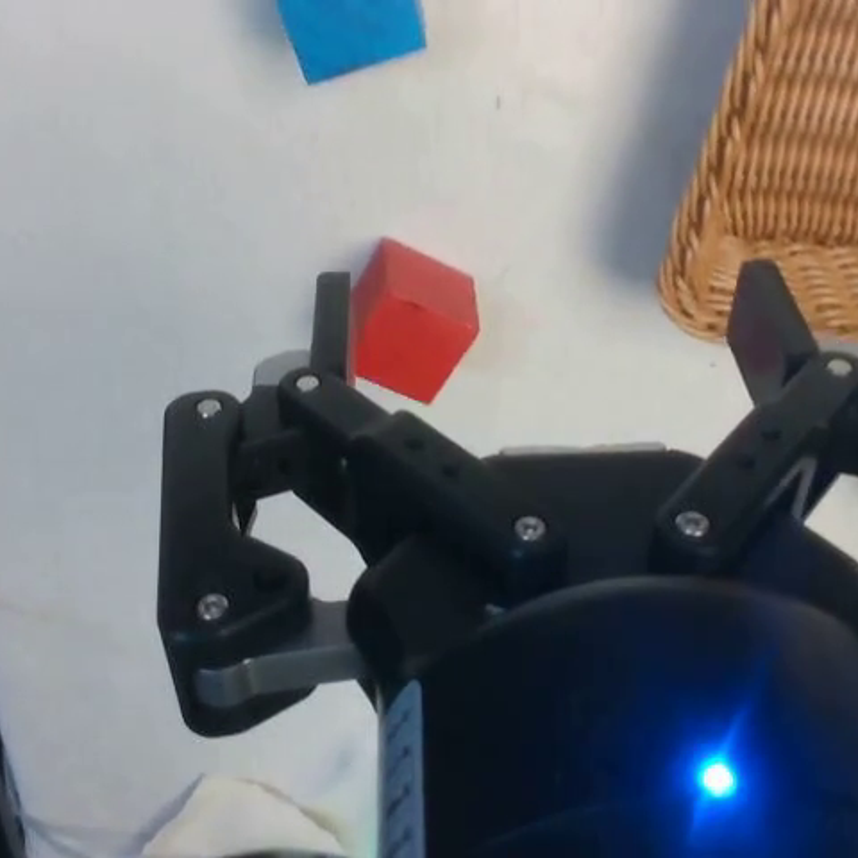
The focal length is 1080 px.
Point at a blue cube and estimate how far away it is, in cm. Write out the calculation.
Location: (351, 31)
Edges: (290, 42), (424, 42)
Size in the image = 424 - 290 = 134 px
Real size ≈ 5.0 cm
Depth = focal length · real size / size in the image = 1080 · 5.0 / 134 = 40.3 cm
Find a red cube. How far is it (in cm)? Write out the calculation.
Location: (412, 322)
Edges: (379, 385), (437, 262)
Size in the image = √((437 - 379)² + (385 - 262)²) = 136 px
Real size ≈ 6.6 cm
Depth = focal length · real size / size in the image = 1080 · 6.6 / 136 = 52.4 cm
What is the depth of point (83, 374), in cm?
57.0
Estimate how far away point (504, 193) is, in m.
0.510
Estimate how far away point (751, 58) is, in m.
0.408
